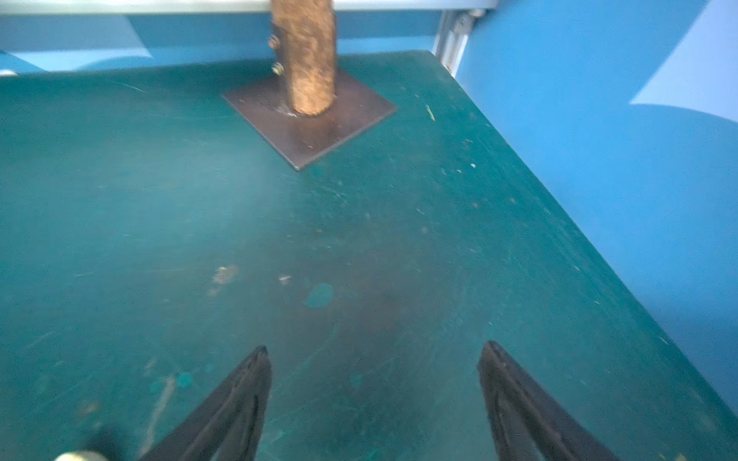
[request] how far do the fingers have to go forward to get to the tree trunk located at (308, 60)
Report lengths in cm. Just the number.
[reply] 23.2
[request] wrist view, fingers at the tree trunk located at (308, 60), up or down?
[reply] up
[request] Does the end effector have to travel left to line up with the tree trunk located at (308, 60)? (Y/N)
[reply] Y
